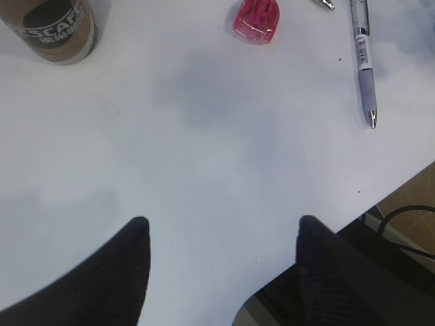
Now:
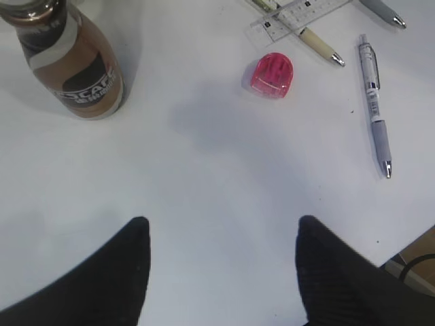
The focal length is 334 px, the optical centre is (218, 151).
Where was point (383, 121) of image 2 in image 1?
[370, 70]
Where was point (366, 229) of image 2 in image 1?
[348, 179]
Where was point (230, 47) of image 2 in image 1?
out of view
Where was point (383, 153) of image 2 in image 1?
[369, 103]
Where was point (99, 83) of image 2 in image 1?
[65, 19]
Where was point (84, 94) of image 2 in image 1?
[49, 32]
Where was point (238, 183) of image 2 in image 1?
[221, 133]
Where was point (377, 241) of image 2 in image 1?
[359, 191]
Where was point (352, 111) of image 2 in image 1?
[339, 59]
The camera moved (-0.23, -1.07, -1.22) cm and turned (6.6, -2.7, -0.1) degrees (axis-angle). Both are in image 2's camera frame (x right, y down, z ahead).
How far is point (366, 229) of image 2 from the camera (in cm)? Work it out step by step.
Same point in image 1: (348, 179)
Lens distortion: small
With the camera's turn undone = (348, 179) rotated by (-6.6, 2.7, 0.1) degrees = (369, 220)
Parallax in y = 220 - 229 = -9 px, too small to triangulate
Estimated depth ≈ 31.0 cm
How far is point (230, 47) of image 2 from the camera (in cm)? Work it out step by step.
Same point in image 1: out of view, so can't triangulate
Estimated depth ≈ 33.9 cm
